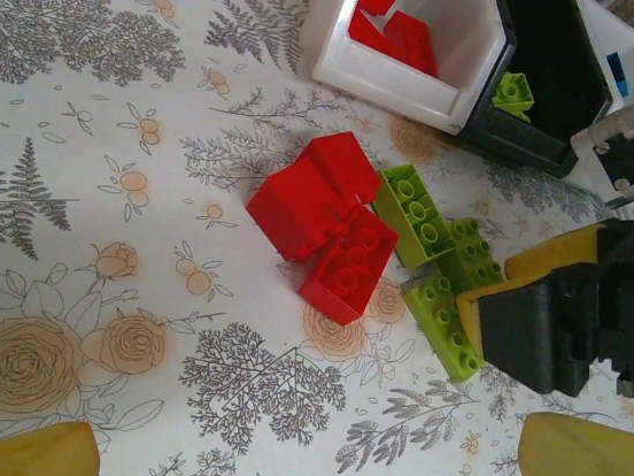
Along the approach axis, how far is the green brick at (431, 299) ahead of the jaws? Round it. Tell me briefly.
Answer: Around 17 cm to go.
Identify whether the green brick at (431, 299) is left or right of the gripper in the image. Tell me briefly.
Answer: right
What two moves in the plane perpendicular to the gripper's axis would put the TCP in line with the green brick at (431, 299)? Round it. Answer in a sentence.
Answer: Move the gripper 8 cm right and 6 cm down.
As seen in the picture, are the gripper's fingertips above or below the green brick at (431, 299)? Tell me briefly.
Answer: In the picture, the gripper's fingertips are below the green brick at (431, 299).
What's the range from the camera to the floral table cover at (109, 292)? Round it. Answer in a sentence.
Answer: The floral table cover sits about 20 cm away.
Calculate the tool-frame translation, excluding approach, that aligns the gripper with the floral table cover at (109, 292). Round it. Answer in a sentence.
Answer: Move 9 cm left and 2 cm down.
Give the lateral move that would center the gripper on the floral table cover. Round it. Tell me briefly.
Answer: Approximately 9 cm left.
